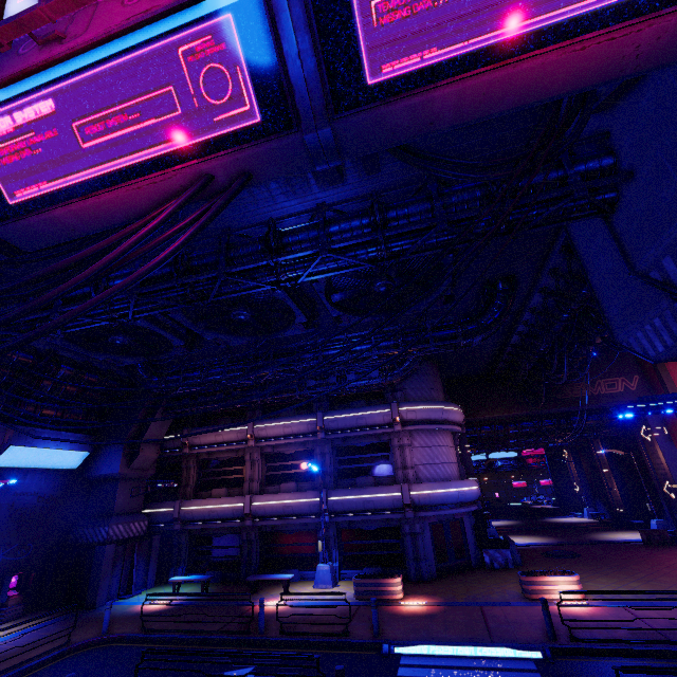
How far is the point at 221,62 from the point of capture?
367 cm

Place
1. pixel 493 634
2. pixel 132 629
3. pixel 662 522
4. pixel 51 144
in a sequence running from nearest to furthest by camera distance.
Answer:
1. pixel 51 144
2. pixel 493 634
3. pixel 132 629
4. pixel 662 522

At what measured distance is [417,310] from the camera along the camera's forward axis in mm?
14562

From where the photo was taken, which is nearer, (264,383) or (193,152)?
(193,152)

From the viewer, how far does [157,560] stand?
834 inches

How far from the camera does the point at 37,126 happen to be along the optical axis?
13.8 ft

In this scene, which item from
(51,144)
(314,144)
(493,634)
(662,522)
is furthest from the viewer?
(662,522)

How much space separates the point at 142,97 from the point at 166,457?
85.9 feet

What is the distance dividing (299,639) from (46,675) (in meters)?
8.25

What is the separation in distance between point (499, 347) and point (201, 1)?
76.5ft

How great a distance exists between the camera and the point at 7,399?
17.5m

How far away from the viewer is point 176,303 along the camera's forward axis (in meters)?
8.86

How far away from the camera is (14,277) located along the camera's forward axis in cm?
1259

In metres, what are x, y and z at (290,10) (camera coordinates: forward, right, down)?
(3.35, -0.48, -3.25)

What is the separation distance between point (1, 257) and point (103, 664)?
14085 millimetres

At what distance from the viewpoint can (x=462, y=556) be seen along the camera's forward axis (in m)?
19.6

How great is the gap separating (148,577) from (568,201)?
27.1 metres

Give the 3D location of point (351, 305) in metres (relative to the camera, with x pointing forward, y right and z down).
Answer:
(14.66, 0.57, -1.44)

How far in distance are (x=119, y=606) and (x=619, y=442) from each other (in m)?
39.0

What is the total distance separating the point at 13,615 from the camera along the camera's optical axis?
16.2m

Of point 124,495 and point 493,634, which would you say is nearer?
point 493,634

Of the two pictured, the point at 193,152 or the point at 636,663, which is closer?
the point at 193,152

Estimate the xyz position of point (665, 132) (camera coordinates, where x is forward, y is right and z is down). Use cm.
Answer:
(527, 510, -321)
